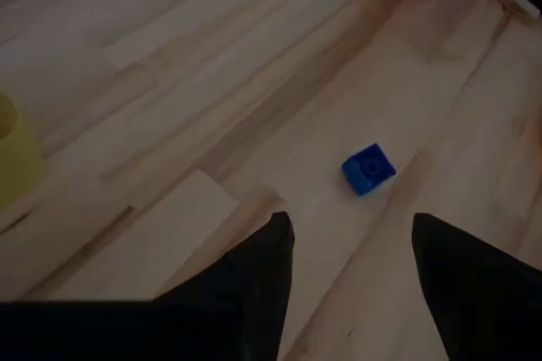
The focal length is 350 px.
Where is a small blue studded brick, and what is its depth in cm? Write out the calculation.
Position in the image: (367, 171)
Opposite edges: (348, 182), (386, 157)
Size in pixels = √((386 − 348)² + (182 − 157)²) = 45 px
Real size ≈ 3.9 cm
Distance = focal length × real size ÷ size in pixels = 350 × 3.9 ÷ 45 = 30.3 cm
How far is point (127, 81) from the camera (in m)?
0.267
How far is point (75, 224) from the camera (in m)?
0.221
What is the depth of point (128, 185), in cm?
24.0
